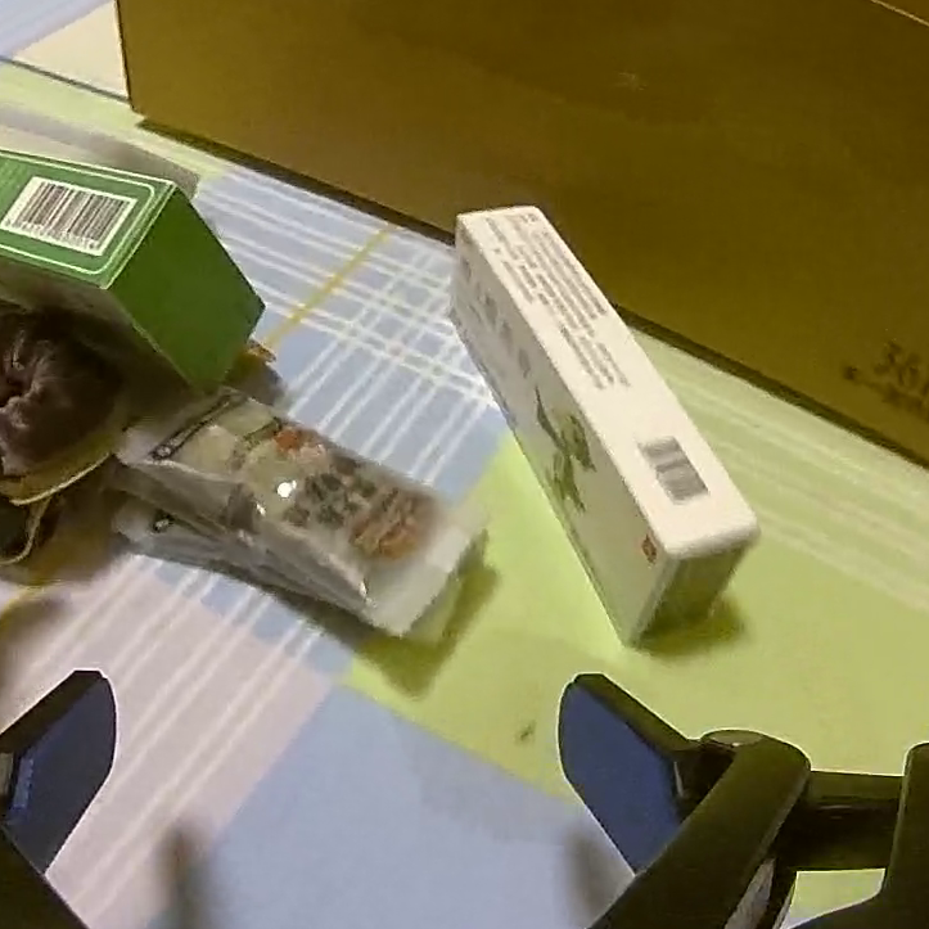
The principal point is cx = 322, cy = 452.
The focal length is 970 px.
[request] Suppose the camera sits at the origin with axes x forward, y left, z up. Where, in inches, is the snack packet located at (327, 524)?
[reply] (8.4, 0.1, -0.6)
